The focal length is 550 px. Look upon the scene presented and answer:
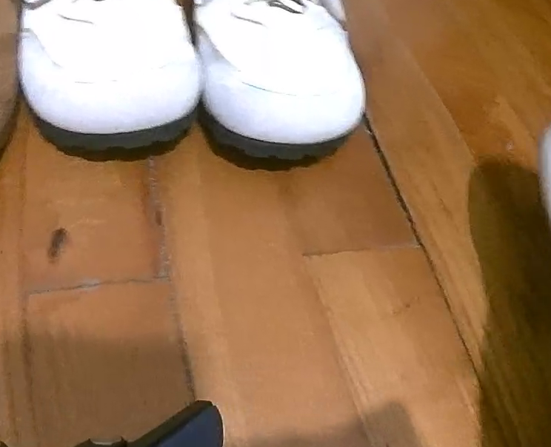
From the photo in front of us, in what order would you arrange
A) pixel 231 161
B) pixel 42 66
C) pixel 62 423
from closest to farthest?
1. pixel 62 423
2. pixel 42 66
3. pixel 231 161

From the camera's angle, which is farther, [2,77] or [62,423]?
[2,77]

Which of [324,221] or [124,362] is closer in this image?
[124,362]

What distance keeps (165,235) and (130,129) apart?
58 millimetres

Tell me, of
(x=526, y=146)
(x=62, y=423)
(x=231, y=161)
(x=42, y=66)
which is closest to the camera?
(x=62, y=423)

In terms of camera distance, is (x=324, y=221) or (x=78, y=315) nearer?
(x=78, y=315)

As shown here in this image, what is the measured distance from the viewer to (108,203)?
0.29 meters

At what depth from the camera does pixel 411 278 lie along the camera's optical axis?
29.9 cm

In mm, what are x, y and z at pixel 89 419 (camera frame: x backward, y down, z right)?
(-224, 83, -85)

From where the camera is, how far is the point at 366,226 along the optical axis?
313mm

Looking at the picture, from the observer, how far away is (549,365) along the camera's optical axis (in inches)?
11.02

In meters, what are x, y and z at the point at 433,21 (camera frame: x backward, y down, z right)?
(-0.460, -0.185, 0.134)

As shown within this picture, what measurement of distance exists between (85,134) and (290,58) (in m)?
0.11

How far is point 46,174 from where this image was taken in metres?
0.29

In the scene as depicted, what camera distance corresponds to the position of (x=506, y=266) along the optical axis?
31.5cm

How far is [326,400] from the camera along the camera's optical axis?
25.0 centimetres

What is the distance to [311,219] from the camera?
12.12 inches

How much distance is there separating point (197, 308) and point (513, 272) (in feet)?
0.62

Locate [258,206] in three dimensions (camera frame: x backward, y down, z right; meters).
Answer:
(-0.305, -0.010, -0.009)

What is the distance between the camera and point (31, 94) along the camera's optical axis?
0.27 m

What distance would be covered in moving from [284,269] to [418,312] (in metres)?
0.08

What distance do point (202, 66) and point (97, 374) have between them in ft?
0.54

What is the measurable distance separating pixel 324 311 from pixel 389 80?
20.1 centimetres
